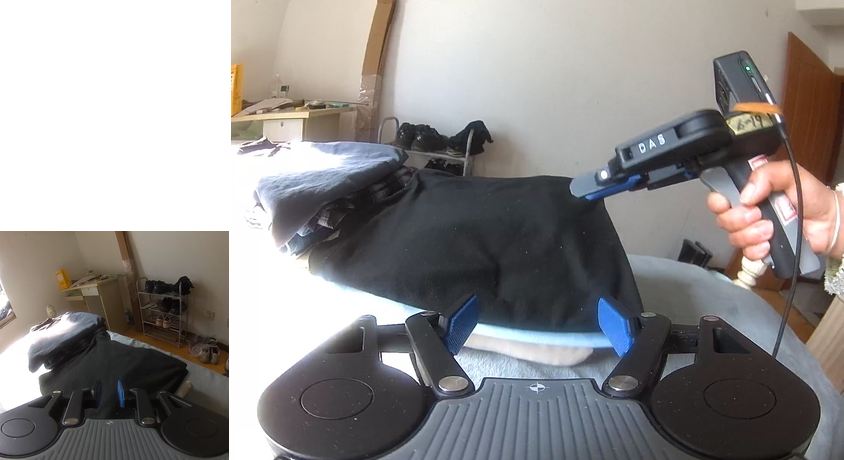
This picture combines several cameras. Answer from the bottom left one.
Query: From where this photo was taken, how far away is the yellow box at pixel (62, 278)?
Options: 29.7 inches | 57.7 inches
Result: 57.7 inches
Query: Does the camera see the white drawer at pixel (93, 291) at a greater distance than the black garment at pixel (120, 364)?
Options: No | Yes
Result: Yes
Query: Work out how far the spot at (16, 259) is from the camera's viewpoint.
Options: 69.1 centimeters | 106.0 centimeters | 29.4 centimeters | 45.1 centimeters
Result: 106.0 centimeters
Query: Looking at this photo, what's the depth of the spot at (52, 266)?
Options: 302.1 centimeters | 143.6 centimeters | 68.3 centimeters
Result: 143.6 centimeters
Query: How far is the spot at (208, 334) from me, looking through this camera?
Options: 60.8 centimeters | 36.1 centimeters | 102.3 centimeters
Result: 102.3 centimeters
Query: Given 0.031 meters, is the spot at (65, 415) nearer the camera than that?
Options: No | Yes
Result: No
